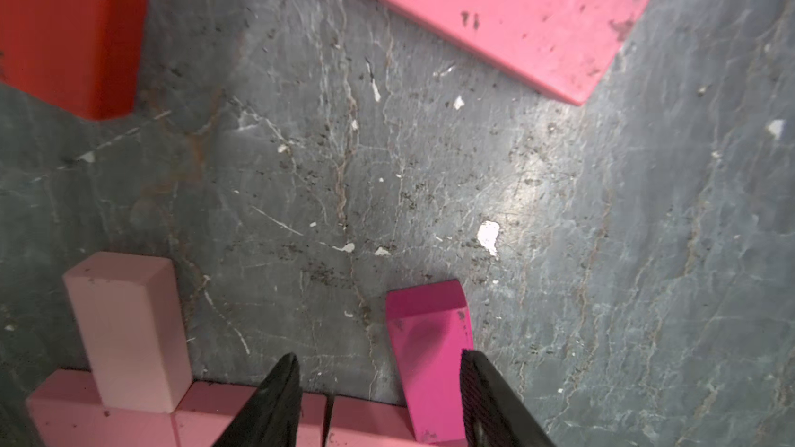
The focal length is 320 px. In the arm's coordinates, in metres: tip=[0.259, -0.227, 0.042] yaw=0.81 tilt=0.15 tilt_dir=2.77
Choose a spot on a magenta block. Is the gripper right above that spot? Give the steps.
Magenta block: at (424, 346)
Where the gripper would land: (384, 334)
Offset right in the image ~ 0.015 m
Offset up in the image ~ -0.004 m
Image right, in the arm's axes = (cos(yaw), sin(yaw)) = (cos(0.81), sin(0.81)) = (0.689, 0.724)
Image up, in the arm's axes = (-sin(yaw), cos(yaw)) = (-0.724, 0.689)
Move = offset right * image right + offset up * image up = 0.015 * (0.689, 0.724) + (-0.004) * (-0.724, 0.689) = (0.013, 0.008) m
Target = tip + move = (0.259, -0.227) + (0.013, 0.008) = (0.272, -0.219) m
Length of the move = sqrt(0.013**2 + 0.008**2) = 0.015 m
Lined up (within 0.02 m)? 0.015 < 0.02, so yes
